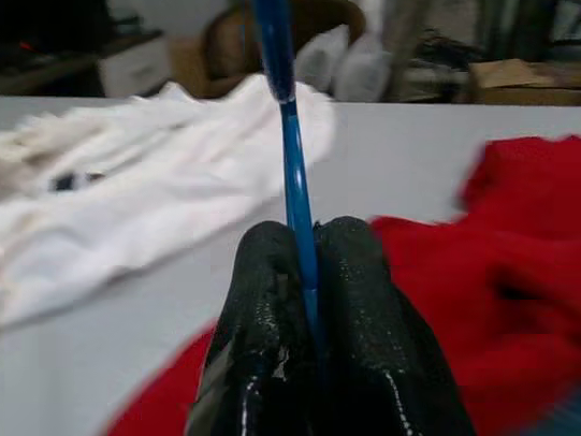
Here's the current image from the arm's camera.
Query: How far is the surface at x=332, y=160 away from the surface at x=518, y=342? Answer in metres. Roughly is fine.
Result: Somewhere around 0.34m.
Query: Tell me the distance from the camera to the surface at x=332, y=160. Answer in metres. Roughly is fine.
Result: The depth is 0.50m.
Query: The surface at x=329, y=325 — depth? Answer in metres. Roughly is fine.
Result: Approximately 0.07m.
Query: Work out how far the surface at x=207, y=136 is from the surface at x=329, y=325. Answer in metres. Roughly is fine.
Result: The distance is about 0.52m.
Query: distance camera the surface at x=364, y=256
Answer in metres. Roughly is fine.
Result: Depth: 0.08m.
Query: What's the distance from my viewpoint to the surface at x=481, y=397? Answer in metres. Roughly is fine.
Result: I'd say 0.17m.
Query: distance camera the surface at x=207, y=136
Answer in metres. Roughly is fine.
Result: I'd estimate 0.56m.
